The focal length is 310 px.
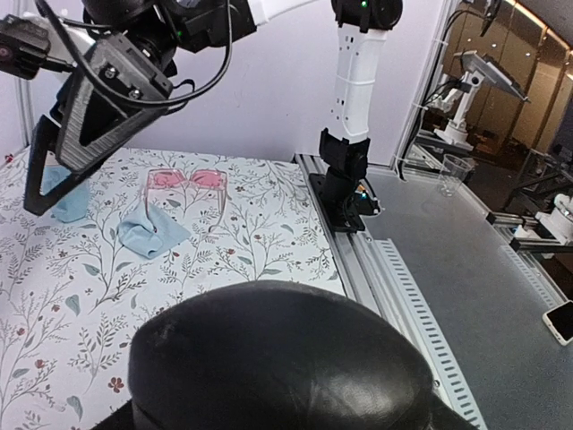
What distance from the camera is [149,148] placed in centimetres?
69.1

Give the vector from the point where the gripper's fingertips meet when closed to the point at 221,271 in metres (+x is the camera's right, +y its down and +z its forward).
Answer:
(-0.084, 0.030, 0.306)

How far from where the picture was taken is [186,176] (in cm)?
58.7

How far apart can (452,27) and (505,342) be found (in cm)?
72.9

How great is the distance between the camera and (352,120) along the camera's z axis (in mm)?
464

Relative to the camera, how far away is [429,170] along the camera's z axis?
0.900m

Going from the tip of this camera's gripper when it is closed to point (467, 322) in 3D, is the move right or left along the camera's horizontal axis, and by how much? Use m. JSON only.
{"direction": "right", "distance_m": 0.283}

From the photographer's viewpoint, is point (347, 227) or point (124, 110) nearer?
point (124, 110)

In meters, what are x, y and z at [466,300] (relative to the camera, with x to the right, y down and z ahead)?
(0.301, 0.149, 0.430)

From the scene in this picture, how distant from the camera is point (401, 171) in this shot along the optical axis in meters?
0.805

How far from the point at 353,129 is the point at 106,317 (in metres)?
0.442

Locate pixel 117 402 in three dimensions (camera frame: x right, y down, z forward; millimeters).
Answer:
(-160, 184, 223)

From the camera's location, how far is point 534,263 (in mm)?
567

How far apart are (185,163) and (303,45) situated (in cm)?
37.0

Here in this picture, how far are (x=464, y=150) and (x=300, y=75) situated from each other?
3.010 ft

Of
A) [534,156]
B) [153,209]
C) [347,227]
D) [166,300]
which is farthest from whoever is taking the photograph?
[534,156]

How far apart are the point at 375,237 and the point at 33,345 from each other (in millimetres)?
541

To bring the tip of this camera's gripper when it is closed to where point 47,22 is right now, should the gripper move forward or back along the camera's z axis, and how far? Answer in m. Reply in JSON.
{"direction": "forward", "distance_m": 0.041}

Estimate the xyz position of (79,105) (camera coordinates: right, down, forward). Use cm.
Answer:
(-11.1, -5.7, 13.4)

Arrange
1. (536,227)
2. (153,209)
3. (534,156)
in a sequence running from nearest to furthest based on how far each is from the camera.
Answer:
(153,209)
(536,227)
(534,156)

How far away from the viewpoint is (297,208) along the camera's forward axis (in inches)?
22.27

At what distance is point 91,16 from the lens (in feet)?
0.618

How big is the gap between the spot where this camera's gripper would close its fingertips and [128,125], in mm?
152

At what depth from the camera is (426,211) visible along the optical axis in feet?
2.168

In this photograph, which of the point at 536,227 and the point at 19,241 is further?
the point at 536,227

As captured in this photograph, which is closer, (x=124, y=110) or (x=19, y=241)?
(x=124, y=110)

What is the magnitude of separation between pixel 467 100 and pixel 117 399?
1.492m
